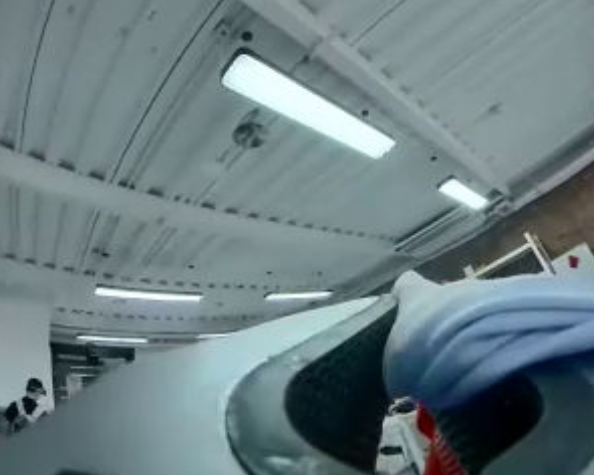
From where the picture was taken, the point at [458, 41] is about 1.54 metres away.
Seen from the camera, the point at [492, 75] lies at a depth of 1.84 metres.
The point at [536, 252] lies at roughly 3.29 metres from the camera.
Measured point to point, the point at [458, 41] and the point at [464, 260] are 4.00 metres apart.
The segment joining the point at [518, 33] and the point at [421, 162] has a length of 1.61 metres.
